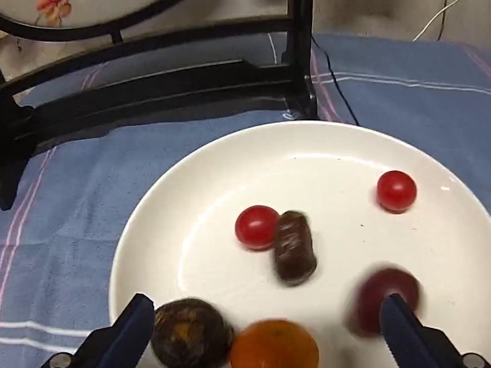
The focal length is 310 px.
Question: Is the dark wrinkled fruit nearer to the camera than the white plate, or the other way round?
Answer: The dark wrinkled fruit

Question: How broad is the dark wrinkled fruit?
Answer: 2.3 cm

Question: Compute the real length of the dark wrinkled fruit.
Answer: 4.3 cm

